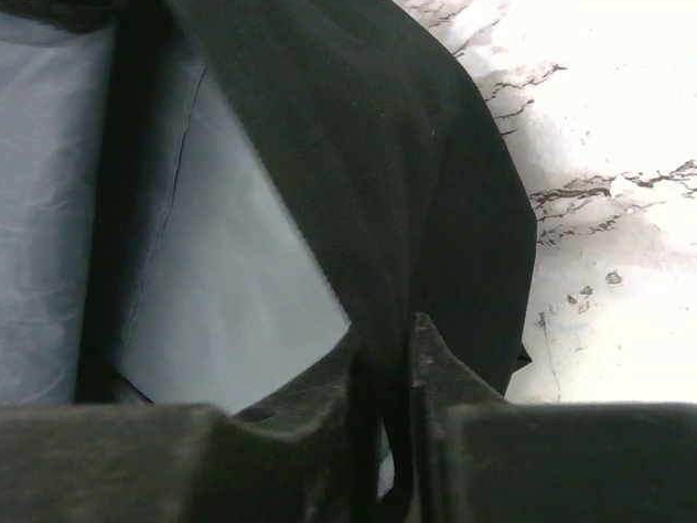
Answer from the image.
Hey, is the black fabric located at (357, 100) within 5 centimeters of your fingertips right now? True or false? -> False.
